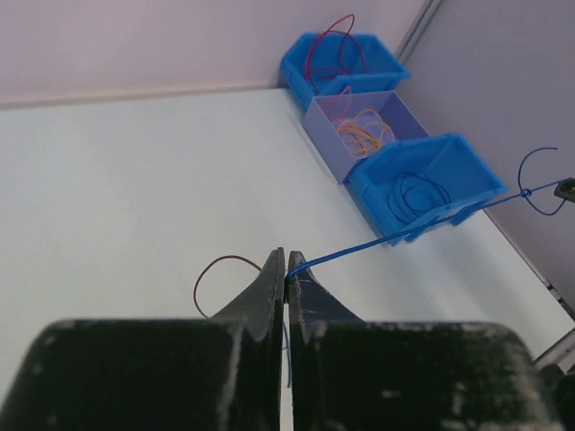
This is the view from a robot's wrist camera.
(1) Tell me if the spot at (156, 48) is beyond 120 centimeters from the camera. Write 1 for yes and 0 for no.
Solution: 0
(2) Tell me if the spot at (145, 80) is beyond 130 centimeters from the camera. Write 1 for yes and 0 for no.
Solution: 0
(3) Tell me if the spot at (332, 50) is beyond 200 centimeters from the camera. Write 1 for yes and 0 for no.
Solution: 0
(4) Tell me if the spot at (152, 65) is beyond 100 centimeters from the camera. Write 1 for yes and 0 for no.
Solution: 0
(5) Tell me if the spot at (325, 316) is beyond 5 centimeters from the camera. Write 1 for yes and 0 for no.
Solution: 1
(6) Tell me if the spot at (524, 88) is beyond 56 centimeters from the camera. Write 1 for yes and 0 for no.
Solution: 1
